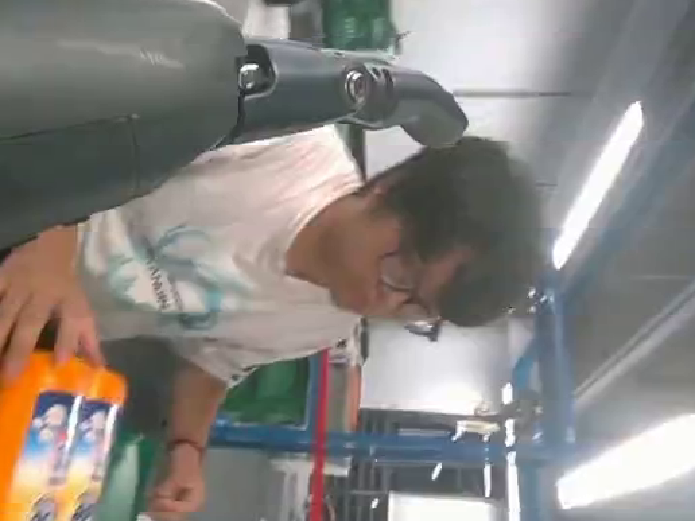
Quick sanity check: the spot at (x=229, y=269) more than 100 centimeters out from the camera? no
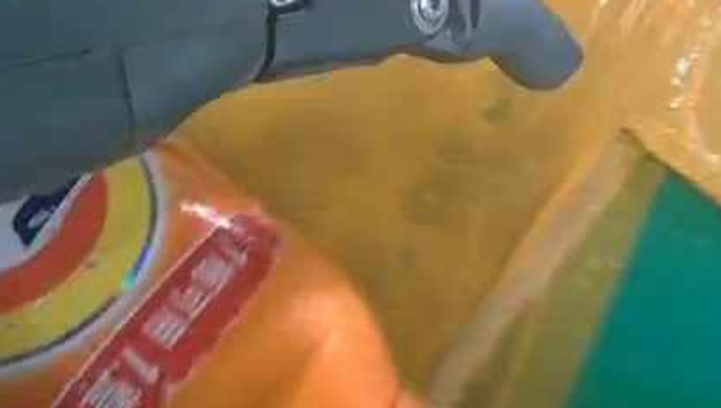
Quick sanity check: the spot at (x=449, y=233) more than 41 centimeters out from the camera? no
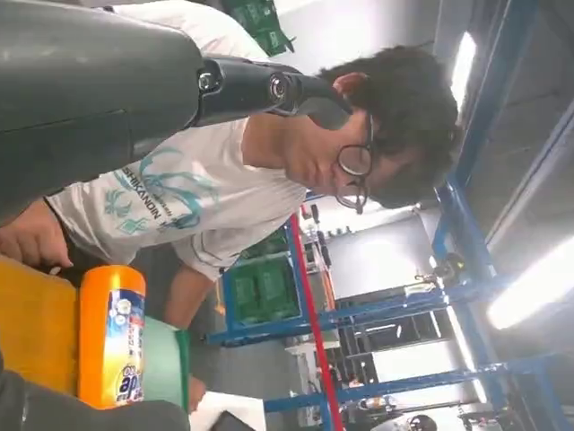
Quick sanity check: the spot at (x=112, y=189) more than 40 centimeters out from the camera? yes
